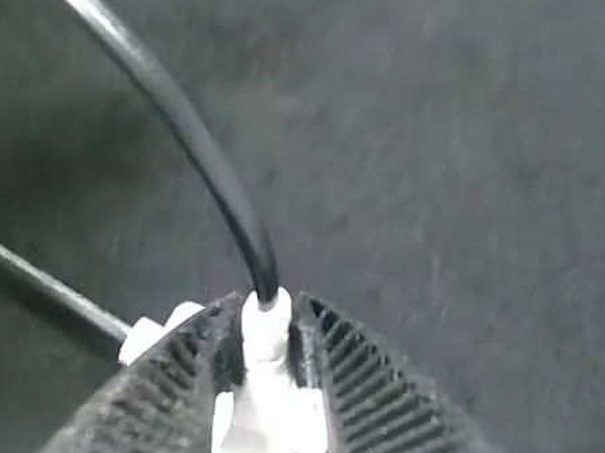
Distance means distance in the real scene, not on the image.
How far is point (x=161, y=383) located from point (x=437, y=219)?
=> 11.9 cm
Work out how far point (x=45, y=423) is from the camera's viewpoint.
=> 16.1 cm
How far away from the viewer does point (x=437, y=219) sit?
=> 19.7 cm
